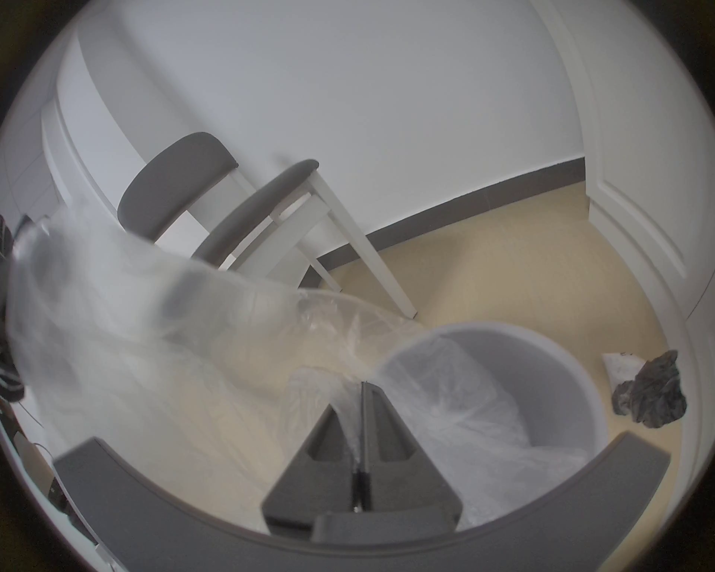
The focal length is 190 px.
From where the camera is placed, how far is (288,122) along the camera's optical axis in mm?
492

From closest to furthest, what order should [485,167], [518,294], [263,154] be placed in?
[518,294], [485,167], [263,154]

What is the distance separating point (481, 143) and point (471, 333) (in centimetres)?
60.5

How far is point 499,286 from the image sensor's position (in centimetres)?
40.3

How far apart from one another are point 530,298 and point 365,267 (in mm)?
587

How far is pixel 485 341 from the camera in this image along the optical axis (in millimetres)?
160

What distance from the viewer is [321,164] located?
1.947 feet

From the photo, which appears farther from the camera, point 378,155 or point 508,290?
point 378,155

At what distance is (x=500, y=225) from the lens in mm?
511

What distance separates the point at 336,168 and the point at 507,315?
66.2 cm

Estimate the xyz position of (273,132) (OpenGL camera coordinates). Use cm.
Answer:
(-28.7, 53.0, -51.9)

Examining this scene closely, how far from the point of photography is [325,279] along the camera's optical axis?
753 mm

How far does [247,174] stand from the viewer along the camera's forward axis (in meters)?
0.65

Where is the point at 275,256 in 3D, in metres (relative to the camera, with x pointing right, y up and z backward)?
(-0.122, 0.045, -0.271)

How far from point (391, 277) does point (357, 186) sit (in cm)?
40.2

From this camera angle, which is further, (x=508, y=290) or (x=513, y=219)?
(x=513, y=219)

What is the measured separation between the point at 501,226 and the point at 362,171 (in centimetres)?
48.6

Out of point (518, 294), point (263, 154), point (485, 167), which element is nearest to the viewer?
point (518, 294)

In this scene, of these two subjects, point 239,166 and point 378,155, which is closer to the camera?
point 378,155

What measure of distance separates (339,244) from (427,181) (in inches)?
17.39

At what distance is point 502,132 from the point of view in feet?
1.26

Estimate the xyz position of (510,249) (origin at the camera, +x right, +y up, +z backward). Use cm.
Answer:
(42.5, 10.3, -44.1)

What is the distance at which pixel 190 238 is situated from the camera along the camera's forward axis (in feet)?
1.91
